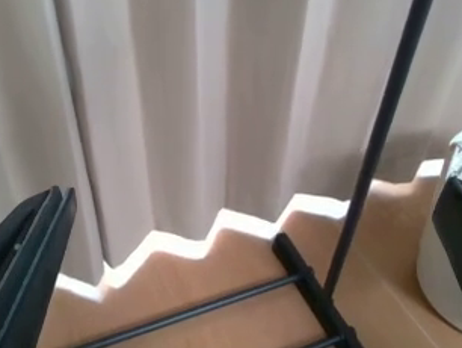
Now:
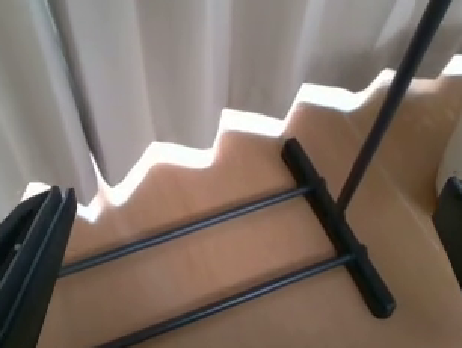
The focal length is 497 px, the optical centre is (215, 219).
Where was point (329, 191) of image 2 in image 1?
[317, 277]
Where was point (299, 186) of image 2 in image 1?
[290, 275]
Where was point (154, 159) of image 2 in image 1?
[153, 247]
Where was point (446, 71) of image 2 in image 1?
[418, 175]
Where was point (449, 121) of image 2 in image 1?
[422, 216]
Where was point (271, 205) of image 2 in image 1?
[263, 292]
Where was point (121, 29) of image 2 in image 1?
[130, 135]
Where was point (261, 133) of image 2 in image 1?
[255, 234]
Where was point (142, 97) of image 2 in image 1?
[146, 195]
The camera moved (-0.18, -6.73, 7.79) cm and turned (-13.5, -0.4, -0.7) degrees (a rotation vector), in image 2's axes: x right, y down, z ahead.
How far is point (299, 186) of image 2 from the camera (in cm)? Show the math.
Same point in image 1: (290, 275)
Lens distortion: small
Without the rotation = (290, 275) rotated by (13.5, 0.4, 0.7) degrees = (294, 158)
Parallax in y = 158 − 186 = -28 px
Pixels from centre = 158 − 219 = -61 px
Depth = (focal length × move down − pixels from centre × move ahead) ÷ parallax = (497 × (-6.73) − (-61) × 7.79) ÷ (-28) = (-3344.81 − (-475.19)) ÷ (-28) = -2869.62 ÷ (-28) = 102.5 cm
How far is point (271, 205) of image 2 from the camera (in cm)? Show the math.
Same point in image 1: (263, 292)
Lens distortion: small
Without the rotation = (263, 292) rotated by (13.5, 0.4, 0.7) degrees = (266, 175)
Parallax in y = 175 − 205 = -30 px
Pixels from centre = 175 − 219 = -44 px
Depth = (focal length × move down − pixels from centre × move ahead) ÷ parallax = (497 × (-6.73) − (-44) × 7.79) ÷ (-30) = (-3344.81 − (-342.76)) ÷ (-30) = -3002.05 ÷ (-30) = 100.1 cm
